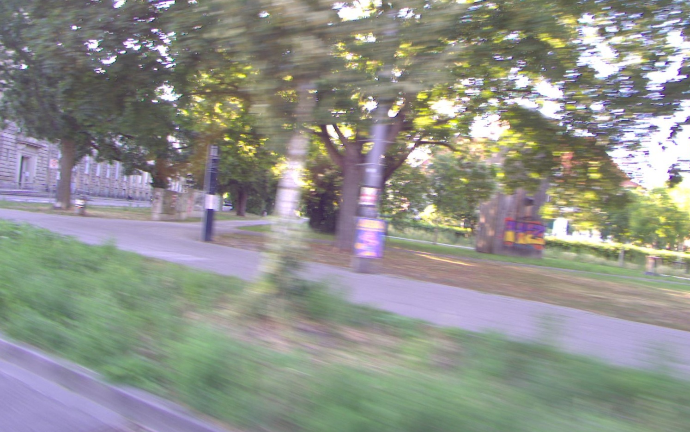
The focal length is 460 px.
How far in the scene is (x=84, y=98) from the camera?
45.6ft

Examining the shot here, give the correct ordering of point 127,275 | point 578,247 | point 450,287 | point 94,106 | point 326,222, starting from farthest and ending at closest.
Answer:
1. point 578,247
2. point 326,222
3. point 94,106
4. point 450,287
5. point 127,275

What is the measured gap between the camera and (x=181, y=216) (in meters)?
24.2

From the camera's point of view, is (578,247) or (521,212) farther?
(578,247)

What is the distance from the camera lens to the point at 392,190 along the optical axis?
29.6 meters

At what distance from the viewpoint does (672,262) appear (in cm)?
3677

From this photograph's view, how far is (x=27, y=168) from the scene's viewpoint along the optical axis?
158 feet

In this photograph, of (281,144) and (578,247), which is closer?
(281,144)

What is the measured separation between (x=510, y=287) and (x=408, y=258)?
548cm

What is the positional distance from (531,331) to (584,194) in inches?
376

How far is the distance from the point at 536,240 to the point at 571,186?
12012 mm

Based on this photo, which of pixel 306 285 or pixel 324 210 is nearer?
pixel 306 285

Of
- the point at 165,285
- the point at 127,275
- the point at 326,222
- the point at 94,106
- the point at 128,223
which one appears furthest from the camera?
the point at 326,222

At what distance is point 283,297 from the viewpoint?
5.43m

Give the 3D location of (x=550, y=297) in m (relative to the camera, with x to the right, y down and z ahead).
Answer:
(4.63, 1.76, 9.94)

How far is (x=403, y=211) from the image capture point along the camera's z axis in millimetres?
25553

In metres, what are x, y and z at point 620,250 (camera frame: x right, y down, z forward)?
(24.19, 2.95, 38.57)

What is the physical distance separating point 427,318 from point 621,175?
1266cm

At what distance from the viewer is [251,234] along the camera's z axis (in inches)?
783

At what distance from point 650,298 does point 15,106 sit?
23.5 meters

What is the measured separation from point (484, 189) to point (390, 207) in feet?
24.2

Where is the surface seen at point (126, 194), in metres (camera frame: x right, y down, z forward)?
(-36.27, -3.37, 78.32)

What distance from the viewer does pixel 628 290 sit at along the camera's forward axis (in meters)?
13.3
